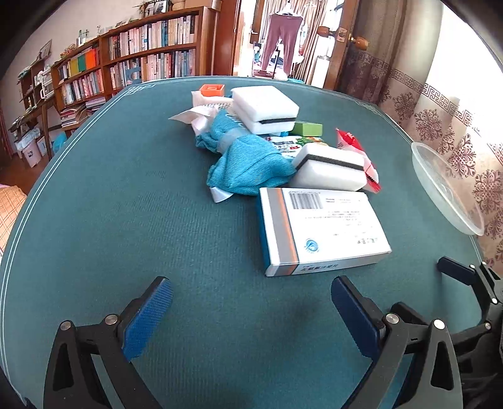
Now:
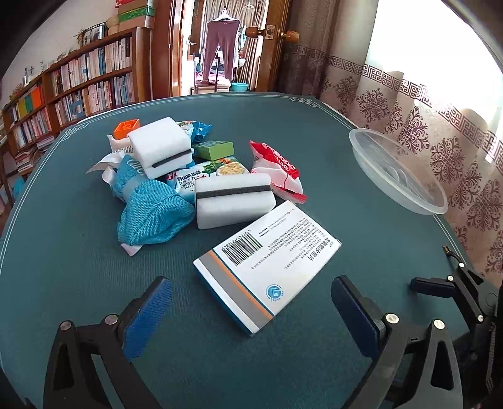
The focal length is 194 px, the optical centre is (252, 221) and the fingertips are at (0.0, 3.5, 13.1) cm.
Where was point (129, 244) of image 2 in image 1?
[224, 188]
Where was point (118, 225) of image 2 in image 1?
[213, 168]
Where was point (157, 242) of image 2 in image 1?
[248, 194]
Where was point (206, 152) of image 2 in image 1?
[298, 127]
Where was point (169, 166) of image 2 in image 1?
[273, 128]
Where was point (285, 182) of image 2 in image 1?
[368, 170]
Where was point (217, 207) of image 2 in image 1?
[323, 171]
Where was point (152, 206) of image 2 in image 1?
[259, 156]
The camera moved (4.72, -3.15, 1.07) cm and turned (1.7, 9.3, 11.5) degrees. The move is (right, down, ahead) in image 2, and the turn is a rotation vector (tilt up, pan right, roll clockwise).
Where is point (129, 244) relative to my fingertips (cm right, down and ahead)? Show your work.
In image 1: (224, 188)
Lens distortion: too large to triangulate
Estimated depth ≈ 12.3 cm
Right of the camera ≈ -9.2 cm
Down from the camera ≈ 1.7 cm
From the fingertips = (right, down, depth) − fingertips = (-9.2, 1.7, 12.3) − (0.0, 3.5, 13.1) = (-9.2, -1.8, -0.8) cm
Between the fingers? no
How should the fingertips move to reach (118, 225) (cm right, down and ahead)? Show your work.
In image 1: (213, 168)
Lens distortion: too large to triangulate
Estimated depth ≈ 12.9 cm
Right of the camera ≈ -10.8 cm
Down from the camera ≈ 0.3 cm
From the fingertips = (right, down, depth) − fingertips = (-10.8, 0.3, 12.9) − (0.0, 3.5, 13.1) = (-10.8, -3.2, -0.2) cm
Between the fingers? no
